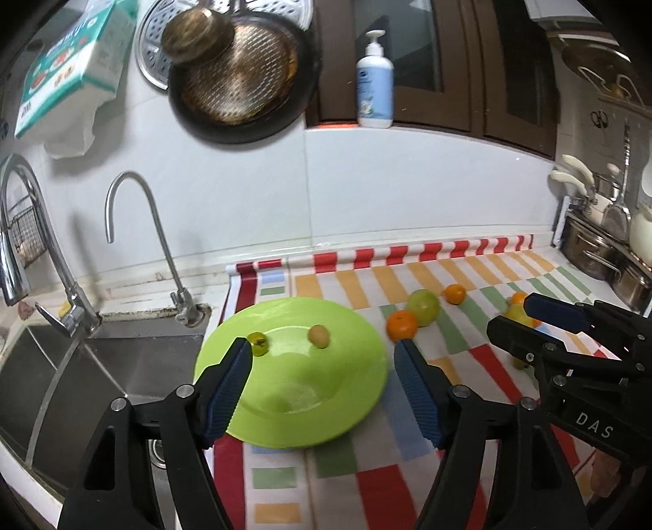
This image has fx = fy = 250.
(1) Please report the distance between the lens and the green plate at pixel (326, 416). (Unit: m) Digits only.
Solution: 0.212
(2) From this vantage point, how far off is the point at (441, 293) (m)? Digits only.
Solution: 0.382
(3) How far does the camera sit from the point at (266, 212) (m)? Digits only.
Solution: 0.402
